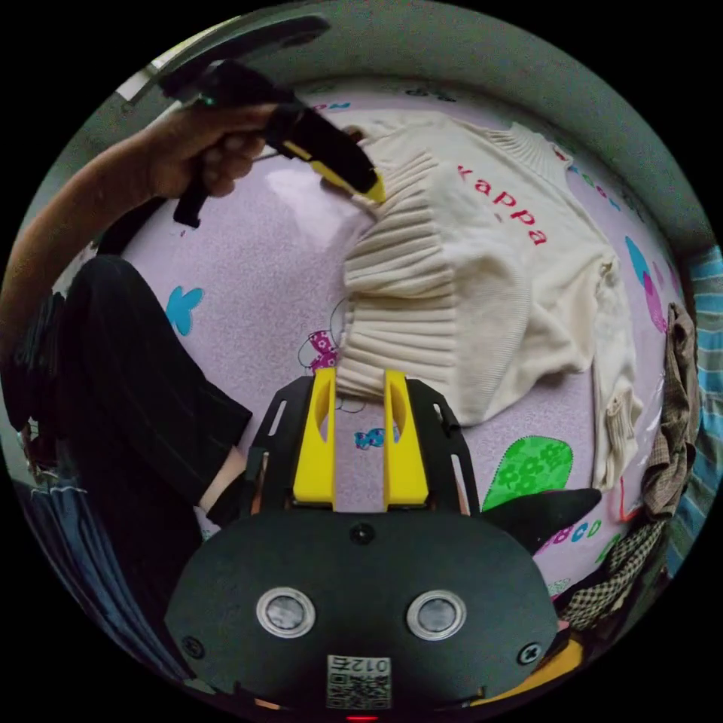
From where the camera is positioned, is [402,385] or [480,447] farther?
[480,447]

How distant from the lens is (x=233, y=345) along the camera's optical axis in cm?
21.2

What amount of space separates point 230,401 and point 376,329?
0.553 ft

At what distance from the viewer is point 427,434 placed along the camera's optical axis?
0.258ft

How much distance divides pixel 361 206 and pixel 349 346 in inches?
6.51

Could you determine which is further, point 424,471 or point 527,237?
point 527,237

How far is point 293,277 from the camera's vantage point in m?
0.21

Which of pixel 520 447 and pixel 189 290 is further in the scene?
pixel 189 290

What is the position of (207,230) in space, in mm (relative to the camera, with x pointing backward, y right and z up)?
(-226, -234, 206)

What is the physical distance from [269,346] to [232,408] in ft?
0.25

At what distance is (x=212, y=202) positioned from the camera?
0.23m

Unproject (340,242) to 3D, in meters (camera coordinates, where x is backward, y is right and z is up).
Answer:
(-0.201, -0.024, 0.132)

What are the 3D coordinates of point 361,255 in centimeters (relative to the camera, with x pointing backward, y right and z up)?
(-16.8, -0.1, 9.7)

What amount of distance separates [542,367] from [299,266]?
269 mm

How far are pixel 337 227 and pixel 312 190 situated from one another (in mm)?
78

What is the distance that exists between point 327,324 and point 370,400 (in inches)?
3.27

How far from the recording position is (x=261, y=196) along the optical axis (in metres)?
0.22

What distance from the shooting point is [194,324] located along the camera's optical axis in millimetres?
220

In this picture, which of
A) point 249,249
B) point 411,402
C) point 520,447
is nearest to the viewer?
point 411,402

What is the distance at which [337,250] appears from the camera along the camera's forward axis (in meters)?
0.20

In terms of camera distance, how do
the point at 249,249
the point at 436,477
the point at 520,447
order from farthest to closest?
the point at 249,249 → the point at 520,447 → the point at 436,477

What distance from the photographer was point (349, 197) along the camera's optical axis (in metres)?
0.20

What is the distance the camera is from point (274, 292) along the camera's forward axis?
0.21m
